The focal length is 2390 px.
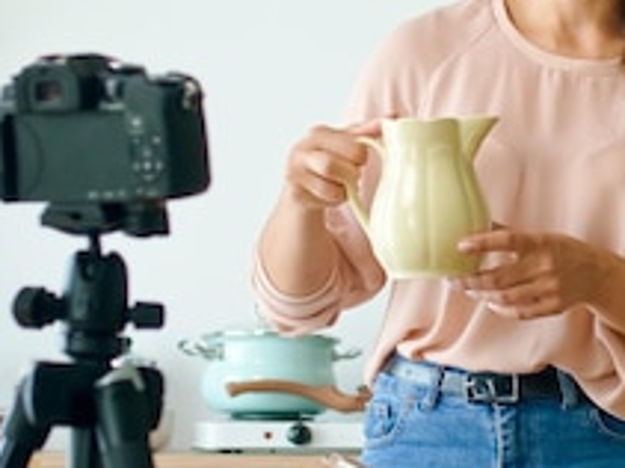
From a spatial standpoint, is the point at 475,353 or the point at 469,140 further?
the point at 475,353

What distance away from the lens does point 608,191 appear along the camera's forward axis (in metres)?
2.01

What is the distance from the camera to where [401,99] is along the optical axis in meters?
2.10

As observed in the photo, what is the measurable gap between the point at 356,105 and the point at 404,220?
0.49 m

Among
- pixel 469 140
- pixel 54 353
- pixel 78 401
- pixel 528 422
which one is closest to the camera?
pixel 78 401

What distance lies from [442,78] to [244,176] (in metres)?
1.86

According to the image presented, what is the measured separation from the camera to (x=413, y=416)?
6.58ft

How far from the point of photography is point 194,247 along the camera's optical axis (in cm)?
392

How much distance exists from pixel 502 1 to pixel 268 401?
61.9 inches

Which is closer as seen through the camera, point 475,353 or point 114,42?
point 475,353

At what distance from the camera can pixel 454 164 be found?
163 cm

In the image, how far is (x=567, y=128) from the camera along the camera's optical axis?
2039mm

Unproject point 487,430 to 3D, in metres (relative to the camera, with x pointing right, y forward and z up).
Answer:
(0.14, 1.97, -0.16)

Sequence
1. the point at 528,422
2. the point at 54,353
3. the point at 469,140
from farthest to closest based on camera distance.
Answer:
the point at 54,353, the point at 528,422, the point at 469,140

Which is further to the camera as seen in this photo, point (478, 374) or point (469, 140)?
point (478, 374)

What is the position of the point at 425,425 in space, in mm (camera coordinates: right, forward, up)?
(94, 1995, -160)

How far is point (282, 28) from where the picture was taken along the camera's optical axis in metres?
3.94

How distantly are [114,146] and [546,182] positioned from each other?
100 centimetres

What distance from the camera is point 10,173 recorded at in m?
1.08

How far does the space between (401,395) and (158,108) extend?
992 mm

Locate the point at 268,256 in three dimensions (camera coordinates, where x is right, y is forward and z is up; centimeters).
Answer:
(-4, 199, -2)

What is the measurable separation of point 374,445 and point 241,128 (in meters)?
1.94

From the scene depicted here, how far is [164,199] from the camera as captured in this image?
3.50ft
